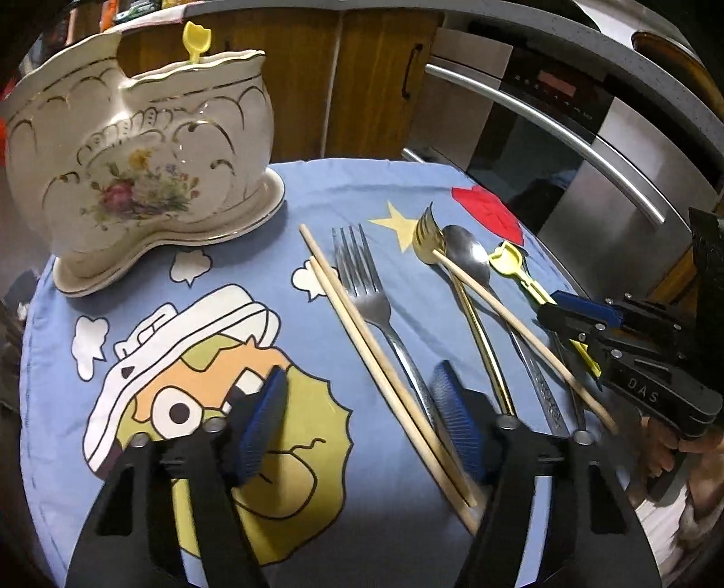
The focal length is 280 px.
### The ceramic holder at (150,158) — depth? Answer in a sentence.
The ceramic holder at (150,158) sits about 90mm away.

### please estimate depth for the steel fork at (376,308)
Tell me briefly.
Approximately 157mm.

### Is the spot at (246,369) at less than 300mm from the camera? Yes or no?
Yes

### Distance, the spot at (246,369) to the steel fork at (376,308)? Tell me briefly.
Estimated: 78mm.

